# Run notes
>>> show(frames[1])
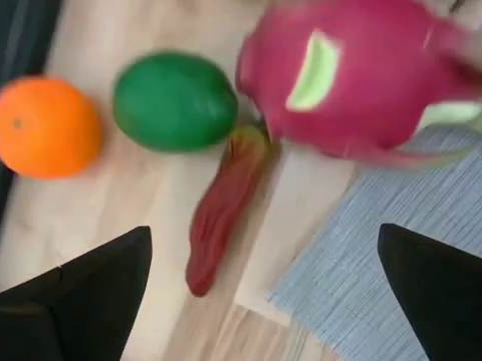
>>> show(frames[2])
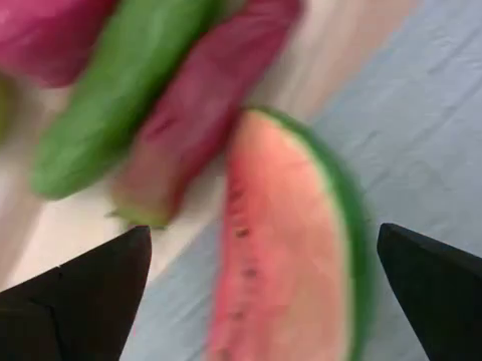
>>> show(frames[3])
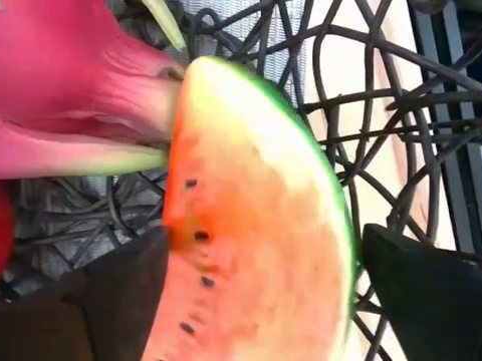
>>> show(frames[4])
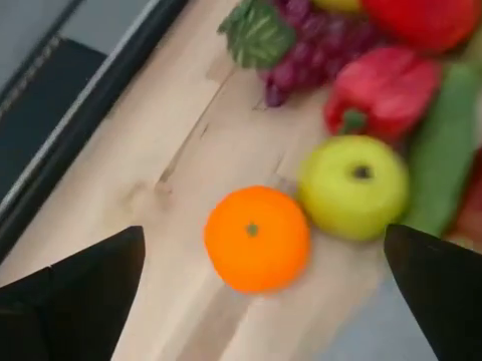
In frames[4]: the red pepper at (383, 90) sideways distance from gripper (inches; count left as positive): -4
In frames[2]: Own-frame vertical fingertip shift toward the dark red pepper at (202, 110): up
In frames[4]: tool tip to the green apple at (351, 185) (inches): 5
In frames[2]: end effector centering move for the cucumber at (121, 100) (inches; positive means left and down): (2, -2)
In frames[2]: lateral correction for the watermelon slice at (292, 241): right
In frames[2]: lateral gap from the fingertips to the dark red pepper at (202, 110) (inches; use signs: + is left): 1
